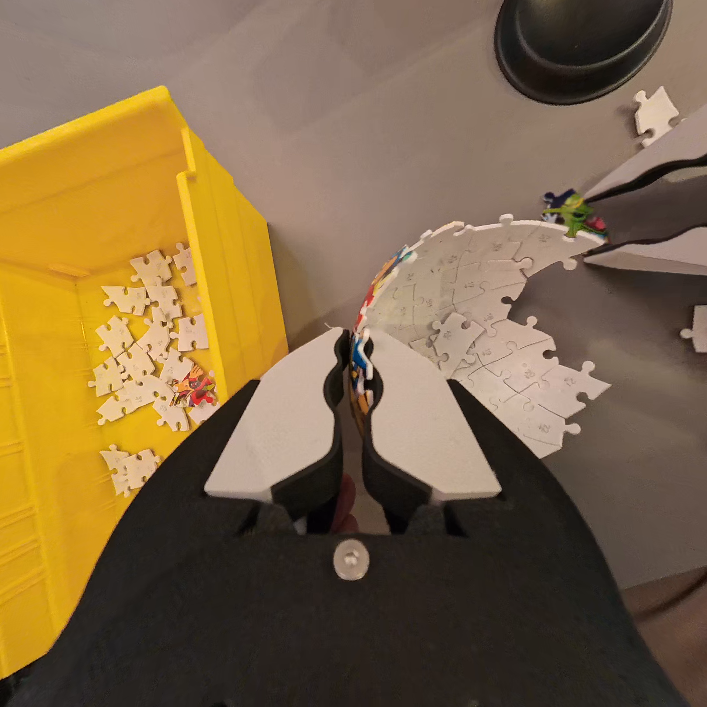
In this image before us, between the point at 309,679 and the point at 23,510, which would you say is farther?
the point at 23,510

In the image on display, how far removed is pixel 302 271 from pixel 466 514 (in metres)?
0.195

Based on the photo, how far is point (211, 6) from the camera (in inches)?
8.83

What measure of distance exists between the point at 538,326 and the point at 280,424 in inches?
7.06

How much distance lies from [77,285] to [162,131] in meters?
0.201

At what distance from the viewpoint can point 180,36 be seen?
231mm

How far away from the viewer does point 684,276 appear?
0.171 metres

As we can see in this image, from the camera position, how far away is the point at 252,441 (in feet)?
0.243

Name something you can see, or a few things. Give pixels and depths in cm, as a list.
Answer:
- black bowl (581, 46): 16.7 cm
- yellow bin (214, 237): 13.9 cm
- partly built puzzle ball (478, 291): 17.4 cm

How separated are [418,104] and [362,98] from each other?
0.039 metres

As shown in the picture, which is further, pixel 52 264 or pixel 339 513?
pixel 52 264

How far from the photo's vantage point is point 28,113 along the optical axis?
26.5 cm

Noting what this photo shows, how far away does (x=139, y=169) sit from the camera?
0.154m

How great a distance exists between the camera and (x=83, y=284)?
25.6 centimetres

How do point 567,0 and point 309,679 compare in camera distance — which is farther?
point 567,0

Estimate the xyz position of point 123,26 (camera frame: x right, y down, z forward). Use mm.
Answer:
(-187, -265, 241)

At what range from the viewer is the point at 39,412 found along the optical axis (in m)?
0.223

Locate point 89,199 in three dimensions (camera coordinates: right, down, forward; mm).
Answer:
(-151, -88, 169)
